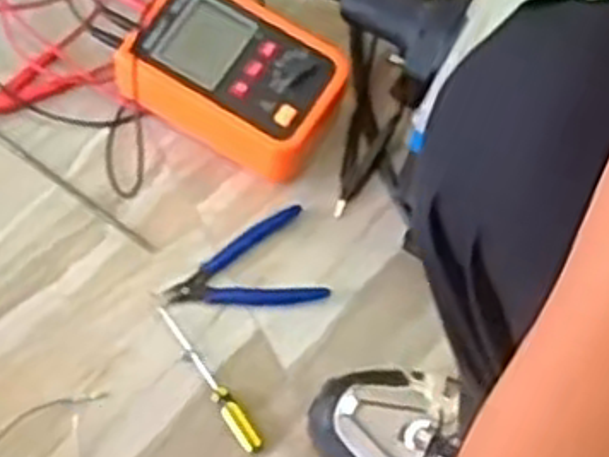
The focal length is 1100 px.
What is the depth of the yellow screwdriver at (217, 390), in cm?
81.7
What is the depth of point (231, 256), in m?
0.842
